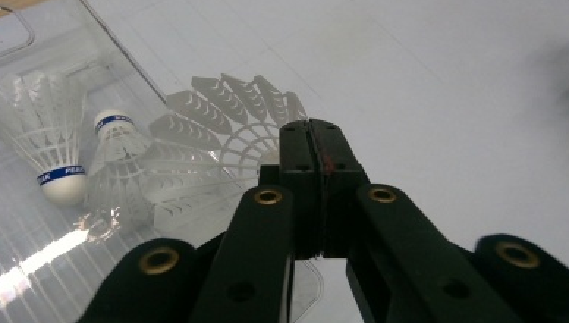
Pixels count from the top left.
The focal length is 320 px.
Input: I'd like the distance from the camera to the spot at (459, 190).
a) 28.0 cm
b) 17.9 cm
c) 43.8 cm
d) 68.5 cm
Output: a
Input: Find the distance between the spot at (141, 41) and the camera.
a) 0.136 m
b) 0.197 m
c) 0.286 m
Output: c
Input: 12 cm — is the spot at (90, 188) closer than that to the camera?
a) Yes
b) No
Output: b
